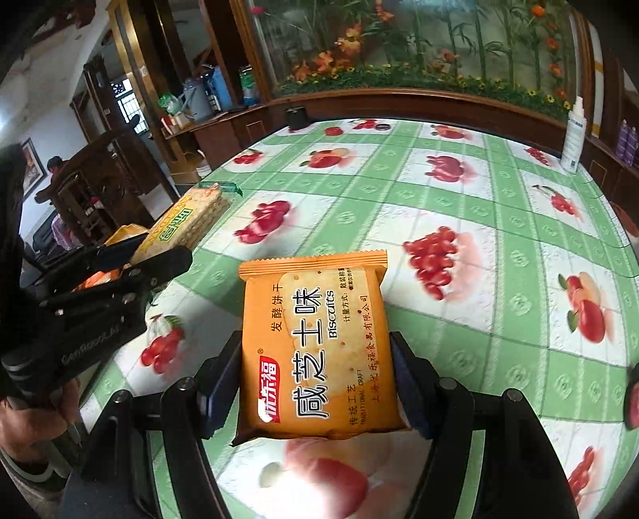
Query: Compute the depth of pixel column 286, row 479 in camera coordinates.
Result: It's roughly 11.6 centimeters from the lens.
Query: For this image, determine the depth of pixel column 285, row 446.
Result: The camera is 13.4 centimeters from pixel column 285, row 446.
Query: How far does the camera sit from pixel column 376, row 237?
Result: About 24.3 centimeters from the camera.
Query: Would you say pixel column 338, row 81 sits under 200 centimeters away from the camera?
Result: Yes.
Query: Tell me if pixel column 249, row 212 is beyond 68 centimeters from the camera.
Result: No.
